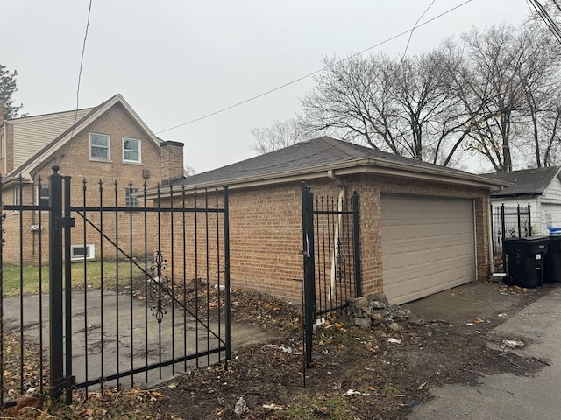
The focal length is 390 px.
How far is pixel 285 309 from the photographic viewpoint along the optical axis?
6.87m

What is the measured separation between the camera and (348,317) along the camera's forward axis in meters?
6.03

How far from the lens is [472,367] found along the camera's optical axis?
176 inches

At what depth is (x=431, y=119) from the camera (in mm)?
24016

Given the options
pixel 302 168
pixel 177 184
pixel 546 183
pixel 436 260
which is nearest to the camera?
pixel 302 168

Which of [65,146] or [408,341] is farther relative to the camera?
[65,146]

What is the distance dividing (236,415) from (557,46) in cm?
2160

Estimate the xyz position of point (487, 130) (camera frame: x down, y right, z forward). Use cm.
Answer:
(-490, 1281, 2408)

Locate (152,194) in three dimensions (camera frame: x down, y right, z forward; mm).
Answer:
(-420, -3516, 10664)

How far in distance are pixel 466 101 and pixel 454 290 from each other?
692 inches

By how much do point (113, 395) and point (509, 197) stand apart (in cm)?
1689

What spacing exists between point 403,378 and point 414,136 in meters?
22.9

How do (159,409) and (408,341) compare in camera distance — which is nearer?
(159,409)

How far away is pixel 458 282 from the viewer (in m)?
9.51

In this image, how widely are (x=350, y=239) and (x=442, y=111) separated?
787 inches

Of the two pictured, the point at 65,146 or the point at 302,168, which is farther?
the point at 65,146

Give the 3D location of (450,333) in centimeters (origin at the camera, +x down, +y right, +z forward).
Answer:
(180, 248, 566)

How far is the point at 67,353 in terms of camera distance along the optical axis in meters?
3.20

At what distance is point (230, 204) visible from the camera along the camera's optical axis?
8.75m

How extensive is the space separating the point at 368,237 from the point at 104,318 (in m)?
4.92

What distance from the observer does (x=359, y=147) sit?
944 cm

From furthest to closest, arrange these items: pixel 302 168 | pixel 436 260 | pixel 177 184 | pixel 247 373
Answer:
pixel 177 184 > pixel 436 260 > pixel 302 168 > pixel 247 373

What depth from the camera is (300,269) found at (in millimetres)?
7199
